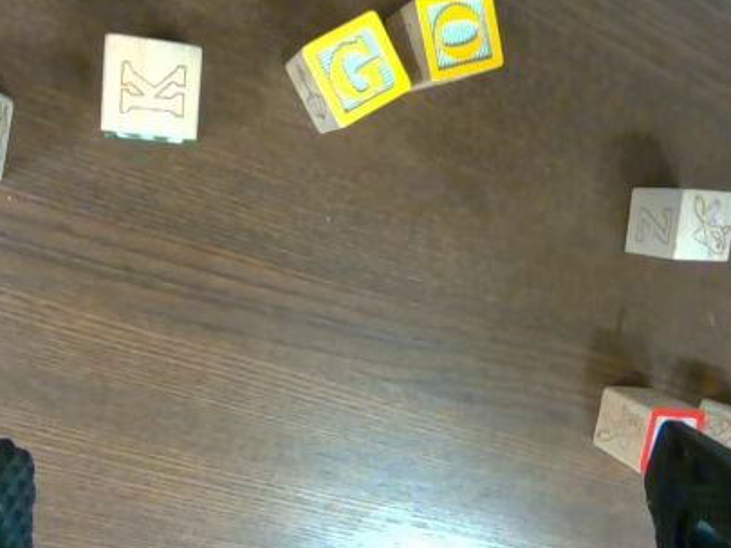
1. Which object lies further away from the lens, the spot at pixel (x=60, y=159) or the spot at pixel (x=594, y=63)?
The spot at pixel (x=594, y=63).
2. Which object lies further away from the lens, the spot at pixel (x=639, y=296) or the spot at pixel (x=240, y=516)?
The spot at pixel (x=639, y=296).
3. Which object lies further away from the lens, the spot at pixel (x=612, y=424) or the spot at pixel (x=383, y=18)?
The spot at pixel (x=612, y=424).
